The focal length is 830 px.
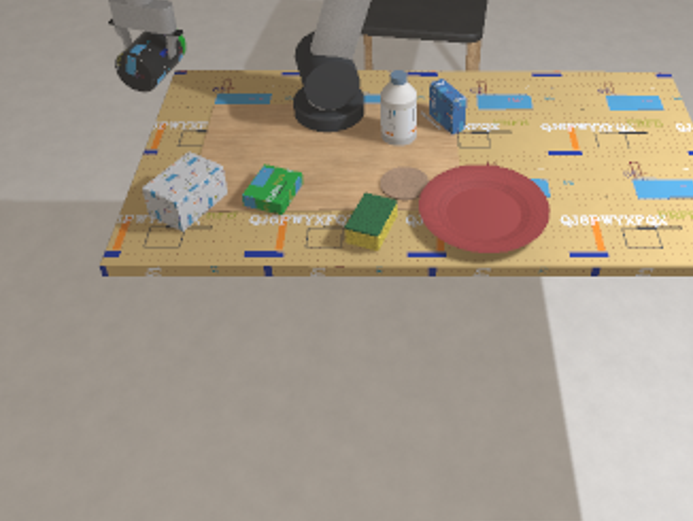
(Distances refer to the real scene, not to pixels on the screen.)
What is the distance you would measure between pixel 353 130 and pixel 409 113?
0.431 feet

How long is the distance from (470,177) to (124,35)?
64.5cm

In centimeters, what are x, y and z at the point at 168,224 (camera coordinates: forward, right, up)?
(140.7, -29.0, 6.3)

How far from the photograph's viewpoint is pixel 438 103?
154.2 centimetres

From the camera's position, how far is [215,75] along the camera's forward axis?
172.2 cm

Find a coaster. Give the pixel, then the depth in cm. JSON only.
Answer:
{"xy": [404, 183], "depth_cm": 145.0}

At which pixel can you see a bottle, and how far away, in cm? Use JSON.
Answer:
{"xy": [398, 111], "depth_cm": 147.5}

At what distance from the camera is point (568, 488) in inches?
72.84

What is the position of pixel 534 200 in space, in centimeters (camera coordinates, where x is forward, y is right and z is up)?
(139.1, 31.9, 10.1)

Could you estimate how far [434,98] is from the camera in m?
1.549

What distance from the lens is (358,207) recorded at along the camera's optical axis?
136.4 cm

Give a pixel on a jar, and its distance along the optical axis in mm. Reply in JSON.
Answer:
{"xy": [147, 60], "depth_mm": 1393}

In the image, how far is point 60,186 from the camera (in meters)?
2.631

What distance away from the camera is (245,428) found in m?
2.002

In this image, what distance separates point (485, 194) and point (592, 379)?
818mm

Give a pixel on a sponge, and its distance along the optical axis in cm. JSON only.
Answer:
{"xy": [370, 222], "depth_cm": 133.8}

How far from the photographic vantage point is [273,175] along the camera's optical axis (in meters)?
1.447
